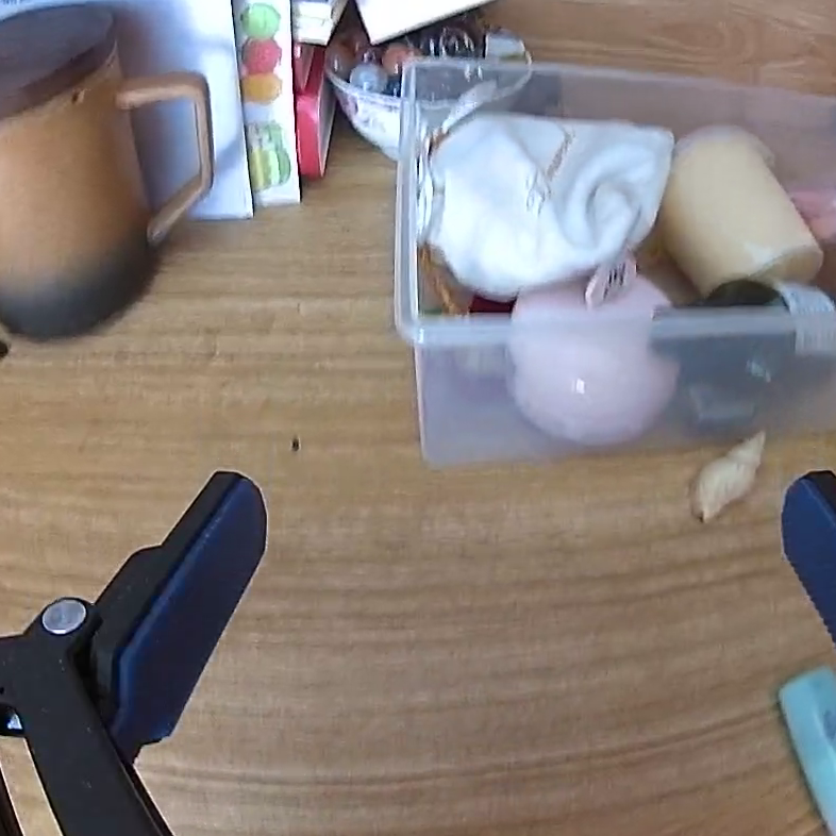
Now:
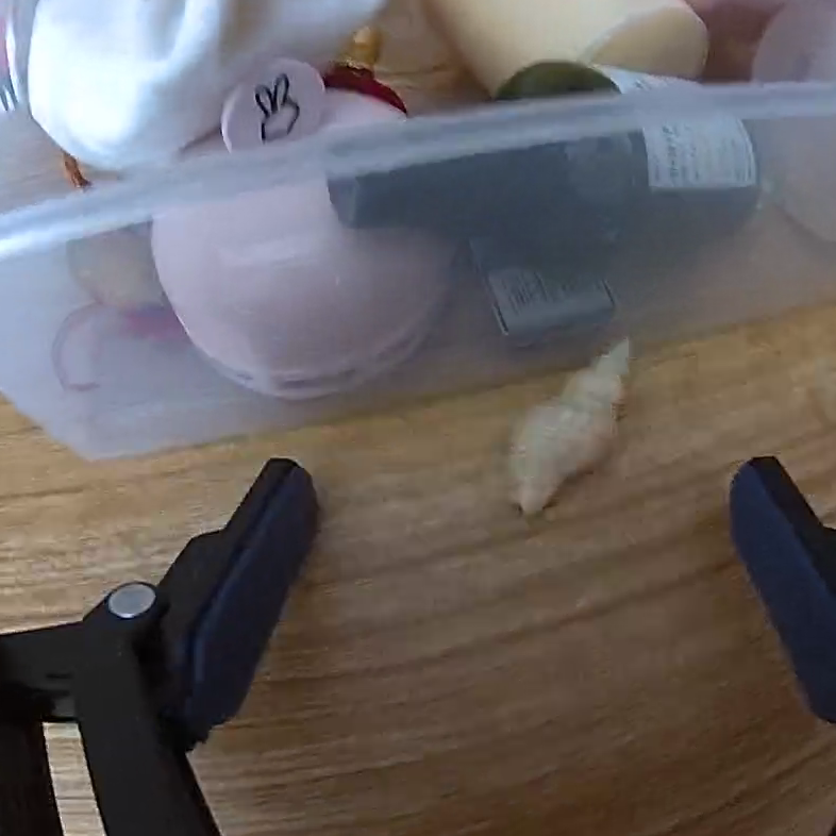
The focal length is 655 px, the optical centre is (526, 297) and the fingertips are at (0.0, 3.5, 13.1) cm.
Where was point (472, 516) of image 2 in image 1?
[672, 520]
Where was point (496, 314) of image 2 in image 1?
[693, 410]
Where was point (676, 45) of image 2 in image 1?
[807, 263]
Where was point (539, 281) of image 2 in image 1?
[717, 394]
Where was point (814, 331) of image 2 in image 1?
out of view
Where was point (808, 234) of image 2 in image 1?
out of view
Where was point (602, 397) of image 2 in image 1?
[749, 462]
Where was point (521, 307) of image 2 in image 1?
[707, 408]
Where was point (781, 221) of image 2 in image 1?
out of view
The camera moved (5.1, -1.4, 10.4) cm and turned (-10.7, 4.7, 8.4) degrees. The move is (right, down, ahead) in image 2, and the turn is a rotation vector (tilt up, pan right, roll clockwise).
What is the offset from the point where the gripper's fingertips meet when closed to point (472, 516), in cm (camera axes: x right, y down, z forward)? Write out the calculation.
In image 1: (672, 520)
Lens distortion: too large to triangulate
Estimated depth ≈ 12.5 cm
Right of the camera ≈ -1.1 cm
Down from the camera ≈ 4.4 cm
From the fingertips = (right, down, depth) − fingertips = (-1.1, 4.4, 12.5) − (0.0, 3.5, 13.1) = (-1.1, 0.9, -0.6) cm
Between the fingers? yes
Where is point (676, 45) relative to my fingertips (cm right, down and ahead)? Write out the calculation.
In image 1: (807, 263)
Lens distortion: too large to triangulate
Estimated depth ≈ 15.2 cm
Right of the camera ≈ 3.8 cm
Down from the camera ≈ -6.3 cm
From the fingertips = (right, down, depth) − fingertips = (3.8, -6.3, 15.2) − (0.0, 3.5, 13.1) = (3.8, -9.8, 2.1) cm
Between the fingers? no
